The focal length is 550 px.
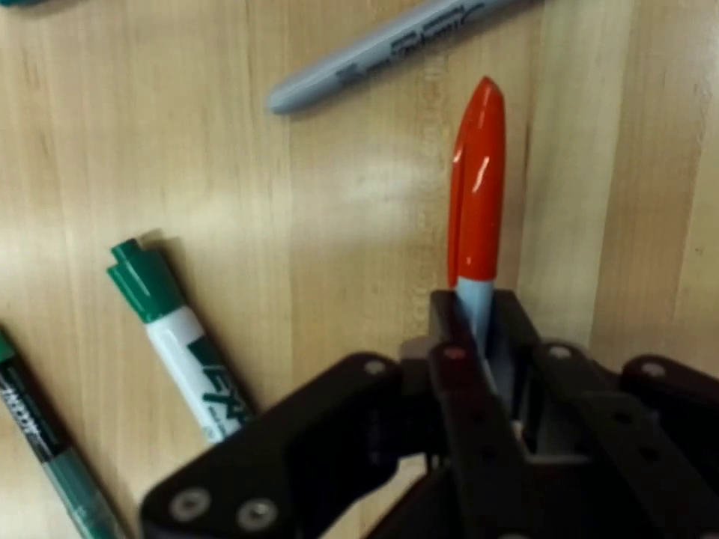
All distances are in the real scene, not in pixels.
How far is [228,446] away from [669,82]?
0.529 feet

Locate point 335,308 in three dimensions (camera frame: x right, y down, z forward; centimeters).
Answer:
(-0.9, 1.4, 19.7)

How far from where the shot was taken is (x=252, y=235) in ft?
0.64

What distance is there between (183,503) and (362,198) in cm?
12.1

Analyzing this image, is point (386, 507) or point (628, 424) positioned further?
point (386, 507)

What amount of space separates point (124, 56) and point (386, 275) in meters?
0.11

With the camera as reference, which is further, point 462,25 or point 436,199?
point 436,199

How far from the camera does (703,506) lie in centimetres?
7.2

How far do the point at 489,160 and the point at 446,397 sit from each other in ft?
0.22

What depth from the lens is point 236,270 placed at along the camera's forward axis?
0.20 meters

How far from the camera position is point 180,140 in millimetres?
188

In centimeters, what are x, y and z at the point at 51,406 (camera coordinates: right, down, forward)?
(-12.1, 5.4, 22.0)

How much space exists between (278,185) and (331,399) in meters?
0.10

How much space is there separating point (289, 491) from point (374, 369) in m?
0.04

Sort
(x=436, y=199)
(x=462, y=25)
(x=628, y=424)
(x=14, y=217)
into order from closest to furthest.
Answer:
(x=628, y=424) < (x=462, y=25) < (x=436, y=199) < (x=14, y=217)

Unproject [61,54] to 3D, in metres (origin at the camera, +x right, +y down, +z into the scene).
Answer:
(-0.099, -0.072, 0.186)

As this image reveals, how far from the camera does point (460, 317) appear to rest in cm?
14.7

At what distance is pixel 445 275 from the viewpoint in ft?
0.62

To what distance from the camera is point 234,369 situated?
0.21 m

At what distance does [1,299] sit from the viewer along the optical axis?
0.702 ft

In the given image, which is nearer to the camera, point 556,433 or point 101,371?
point 556,433

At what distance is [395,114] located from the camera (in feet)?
0.58

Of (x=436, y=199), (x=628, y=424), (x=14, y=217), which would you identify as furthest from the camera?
(x=14, y=217)
